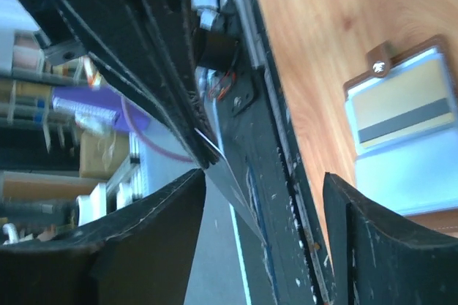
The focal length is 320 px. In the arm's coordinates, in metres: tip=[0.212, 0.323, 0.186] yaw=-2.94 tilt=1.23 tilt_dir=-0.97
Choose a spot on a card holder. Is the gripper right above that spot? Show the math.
Card holder: at (415, 166)
Going straight down, the gripper lands at: (409, 183)
Gap right in the picture ≈ 0.004 m
Gap up in the picture ≈ 0.014 m
Picture right, in the arm's axes = (cos(yaw), sin(yaw)) = (cos(-2.94), sin(-2.94)) = (-0.980, -0.200)
Picture up, in the arm's axes = (-sin(yaw), cos(yaw)) = (0.200, -0.980)
Move = gap right × picture right + gap up × picture up = 0.004 × (-0.980, -0.200) + 0.014 × (0.200, -0.980) = (-0.001, -0.015) m
New position = tip + move = (0.212, 0.323) + (-0.001, -0.015) = (0.211, 0.308) m
Distance to move = √((-0.001)² + (-0.015)²) = 0.015 m
Lined up (within 0.02 m)? 0.015 < 0.02, so yes
